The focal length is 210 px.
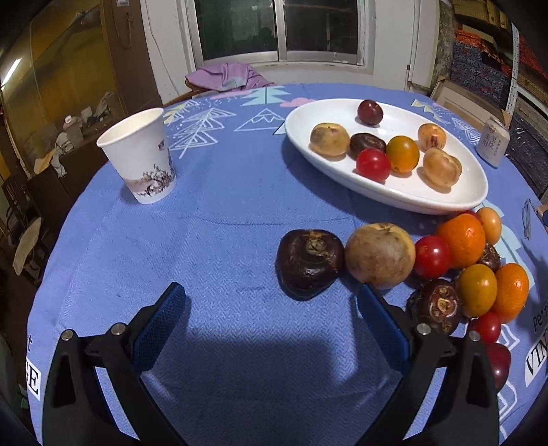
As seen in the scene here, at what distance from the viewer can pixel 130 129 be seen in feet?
0.571

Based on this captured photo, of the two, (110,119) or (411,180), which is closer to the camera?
(411,180)

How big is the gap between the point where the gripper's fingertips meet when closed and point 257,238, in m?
0.037

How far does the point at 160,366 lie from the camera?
0.312 feet

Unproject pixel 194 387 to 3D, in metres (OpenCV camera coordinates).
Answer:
(-0.044, 0.092, 0.089)

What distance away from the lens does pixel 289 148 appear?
239 millimetres

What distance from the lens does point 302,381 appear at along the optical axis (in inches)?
3.59

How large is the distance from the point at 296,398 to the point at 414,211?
0.501ft

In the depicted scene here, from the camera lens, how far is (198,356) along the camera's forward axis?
10.2 centimetres

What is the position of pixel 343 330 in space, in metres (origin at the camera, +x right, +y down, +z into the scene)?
(0.043, 0.061, 0.109)

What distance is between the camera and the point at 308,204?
17.6cm

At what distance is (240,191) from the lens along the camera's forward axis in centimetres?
19.4

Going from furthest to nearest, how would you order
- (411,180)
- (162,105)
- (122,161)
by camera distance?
(162,105), (411,180), (122,161)

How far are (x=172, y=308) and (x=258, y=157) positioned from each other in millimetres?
185

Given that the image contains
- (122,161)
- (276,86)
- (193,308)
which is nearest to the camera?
(193,308)

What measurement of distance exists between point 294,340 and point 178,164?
0.769 ft

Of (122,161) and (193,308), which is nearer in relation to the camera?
(193,308)

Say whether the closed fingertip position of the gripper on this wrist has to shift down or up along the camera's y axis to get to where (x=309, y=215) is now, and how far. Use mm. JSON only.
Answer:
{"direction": "up", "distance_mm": 43}

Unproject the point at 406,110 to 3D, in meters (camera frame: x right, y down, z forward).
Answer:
(0.224, -0.189, 0.255)

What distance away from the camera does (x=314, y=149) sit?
0.651 feet

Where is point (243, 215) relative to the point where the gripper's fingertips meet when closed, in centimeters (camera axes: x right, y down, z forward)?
(-2.2, -4.4, 4.2)

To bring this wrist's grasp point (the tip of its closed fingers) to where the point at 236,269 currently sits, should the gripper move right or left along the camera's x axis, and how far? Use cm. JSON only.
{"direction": "left", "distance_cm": 2.3}

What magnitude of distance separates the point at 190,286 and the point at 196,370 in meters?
0.057

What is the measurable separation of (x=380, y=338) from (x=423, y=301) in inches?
1.81

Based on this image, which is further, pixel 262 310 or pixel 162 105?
pixel 162 105

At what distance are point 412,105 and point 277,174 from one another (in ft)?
1.518

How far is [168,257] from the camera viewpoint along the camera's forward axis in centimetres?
14.8
